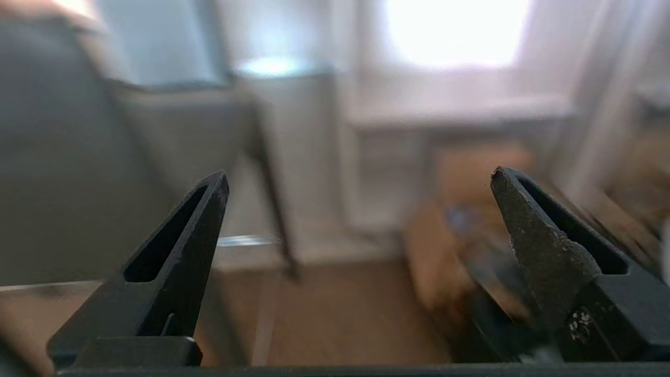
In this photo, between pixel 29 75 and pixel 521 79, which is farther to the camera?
pixel 521 79

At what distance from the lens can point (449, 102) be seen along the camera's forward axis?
833 mm

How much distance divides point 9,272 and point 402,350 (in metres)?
0.740

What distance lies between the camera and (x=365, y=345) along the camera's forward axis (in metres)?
0.819

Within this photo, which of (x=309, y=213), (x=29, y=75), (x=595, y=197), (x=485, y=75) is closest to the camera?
(x=29, y=75)

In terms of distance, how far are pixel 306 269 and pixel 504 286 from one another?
0.569m

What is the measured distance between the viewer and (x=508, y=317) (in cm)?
56.2

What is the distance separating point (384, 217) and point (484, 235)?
0.909 feet

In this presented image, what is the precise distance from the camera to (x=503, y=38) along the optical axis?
3.212 ft

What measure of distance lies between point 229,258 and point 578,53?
1.087m

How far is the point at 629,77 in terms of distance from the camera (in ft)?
2.282

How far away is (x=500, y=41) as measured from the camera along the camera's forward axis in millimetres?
983

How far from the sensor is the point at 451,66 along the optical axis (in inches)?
40.09

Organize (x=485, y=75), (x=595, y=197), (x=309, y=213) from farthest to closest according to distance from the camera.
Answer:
(x=309, y=213) → (x=485, y=75) → (x=595, y=197)

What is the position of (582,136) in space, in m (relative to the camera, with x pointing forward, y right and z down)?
(0.816, 0.601, -0.132)

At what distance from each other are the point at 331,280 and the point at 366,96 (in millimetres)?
524

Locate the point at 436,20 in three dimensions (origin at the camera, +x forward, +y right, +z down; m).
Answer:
(0.937, 0.278, -0.477)

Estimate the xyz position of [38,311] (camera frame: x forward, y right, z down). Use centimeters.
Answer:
(94.1, -84.9, 34.5)

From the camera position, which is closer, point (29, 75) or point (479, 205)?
point (29, 75)

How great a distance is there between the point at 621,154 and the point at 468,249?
1.252 feet

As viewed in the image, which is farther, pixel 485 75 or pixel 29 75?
pixel 485 75

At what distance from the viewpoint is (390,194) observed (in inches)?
42.47

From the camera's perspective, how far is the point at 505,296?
1.924ft
